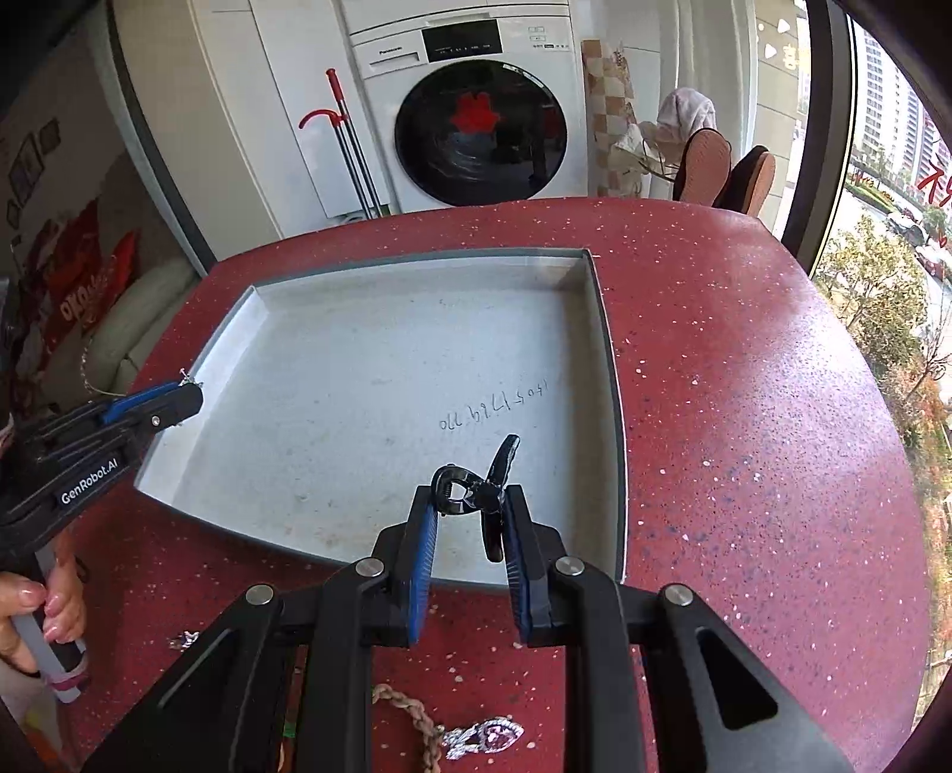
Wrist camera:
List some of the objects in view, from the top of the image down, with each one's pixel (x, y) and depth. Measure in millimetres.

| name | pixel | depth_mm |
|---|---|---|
| brown slipper | [704, 170] | 478 |
| white rectangular tray | [333, 395] | 222 |

